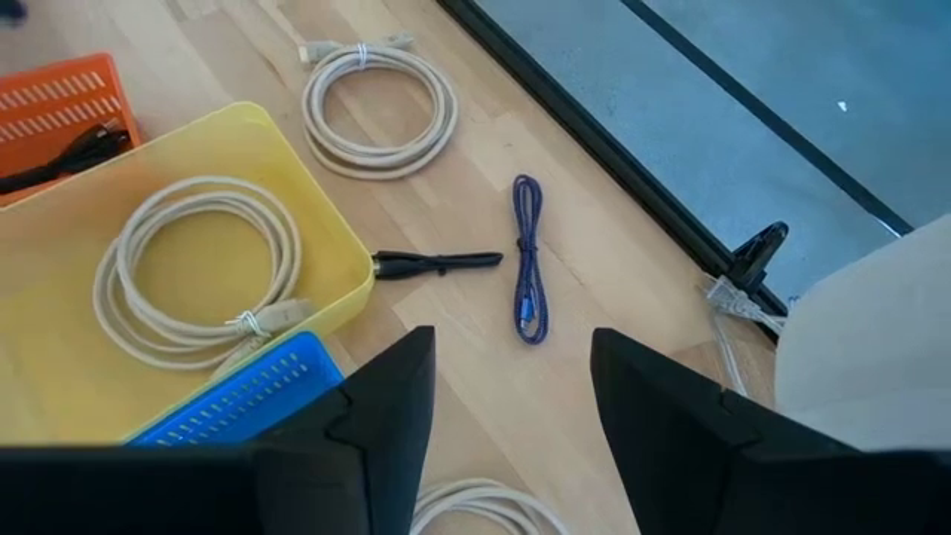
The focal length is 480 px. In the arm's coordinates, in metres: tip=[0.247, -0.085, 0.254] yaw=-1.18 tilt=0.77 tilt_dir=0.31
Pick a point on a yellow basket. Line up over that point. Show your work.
Yellow basket: at (91, 393)
Going straight down, the gripper lands at: (459, 433)
Error right in the picture ≈ -0.266 m
Error up in the picture ≈ 0.023 m
Picture right, in the arm's axes = (cos(yaw), sin(yaw)) = (cos(-1.18), sin(-1.18)) = (0.381, -0.925)
Picture up, in the arm's axes = (-sin(yaw), cos(yaw)) = (0.925, 0.381)
Move = error right × picture right + error up × picture up = -0.266 × (0.381, -0.925) + 0.023 × (0.925, 0.381) = (-0.080, 0.255) m
Goal = tip + move = (0.247, -0.085) + (-0.080, 0.255) = (0.167, 0.170) m
Length of the move = √((-0.080)² + 0.255²) = 0.267 m
Lined up before moving (within 0.02 m)? 0.267 ≥ 0.02, so no
